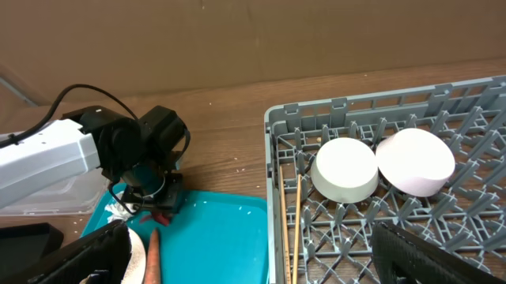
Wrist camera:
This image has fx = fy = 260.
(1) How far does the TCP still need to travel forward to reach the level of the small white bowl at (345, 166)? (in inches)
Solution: Approx. 11.9 in.
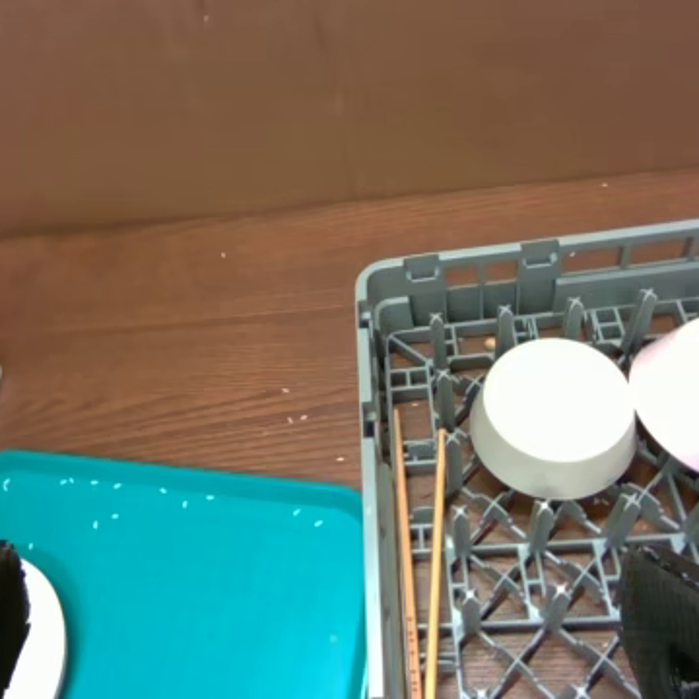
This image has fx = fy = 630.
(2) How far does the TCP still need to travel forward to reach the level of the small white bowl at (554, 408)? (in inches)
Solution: Approx. 11.8 in.
